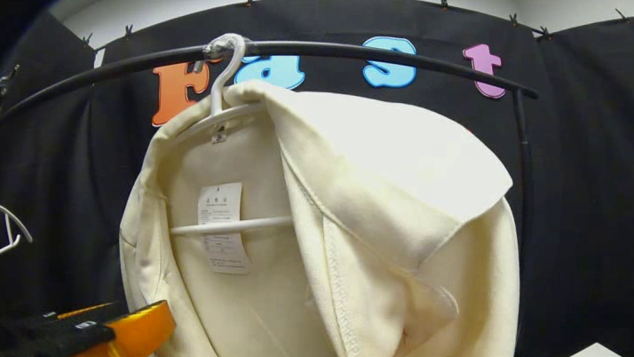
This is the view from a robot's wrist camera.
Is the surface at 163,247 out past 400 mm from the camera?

no

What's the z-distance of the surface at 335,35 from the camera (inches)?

around 36.9 in

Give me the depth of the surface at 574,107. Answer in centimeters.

around 82.8 cm

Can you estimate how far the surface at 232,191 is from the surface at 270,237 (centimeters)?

around 5.6 cm

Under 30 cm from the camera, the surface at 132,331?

yes

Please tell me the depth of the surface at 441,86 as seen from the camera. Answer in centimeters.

around 92.0 cm

